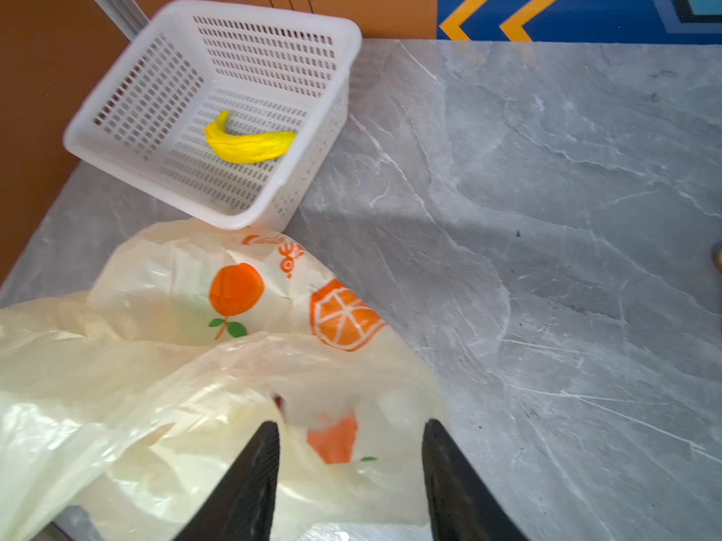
Question: Which one is deeper in the image, the surface at (687, 181) or the surface at (198, 149)?
Answer: The surface at (198, 149).

Question: Which one is deeper in the image, the surface at (47, 88) or the surface at (458, 496)?
Answer: The surface at (47, 88).

Question: Which one is deeper in the image, the surface at (570, 43) or the surface at (440, 31)?
Answer: The surface at (440, 31).

